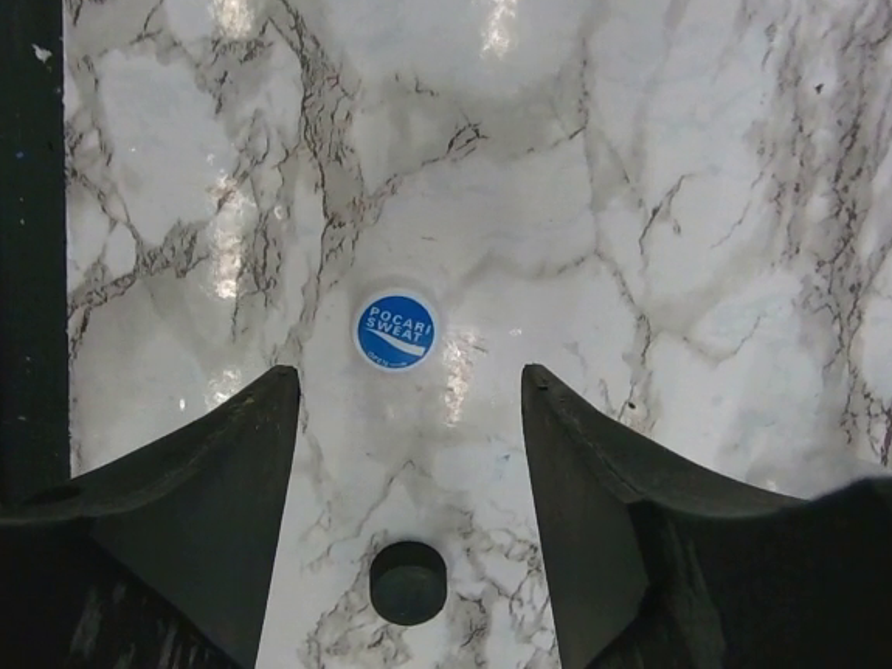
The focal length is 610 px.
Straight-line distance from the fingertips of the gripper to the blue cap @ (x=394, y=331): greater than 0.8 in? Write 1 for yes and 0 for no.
1

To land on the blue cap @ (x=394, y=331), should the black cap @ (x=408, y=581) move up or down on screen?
up

